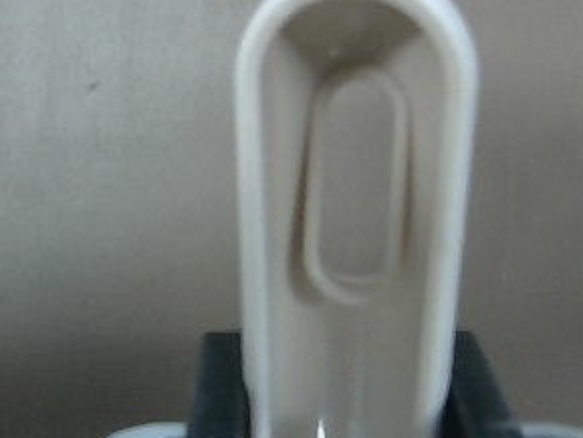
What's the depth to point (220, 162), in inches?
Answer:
Roughly 8.8 inches
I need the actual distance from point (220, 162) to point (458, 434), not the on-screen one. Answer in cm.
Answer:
Roughly 10.6 centimeters
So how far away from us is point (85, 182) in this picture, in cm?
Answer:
Roughly 22.7 centimeters
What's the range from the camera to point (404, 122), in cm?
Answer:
Roughly 19.6 centimeters
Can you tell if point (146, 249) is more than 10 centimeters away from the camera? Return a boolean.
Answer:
True
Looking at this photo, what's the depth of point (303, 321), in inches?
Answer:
Roughly 6.1 inches
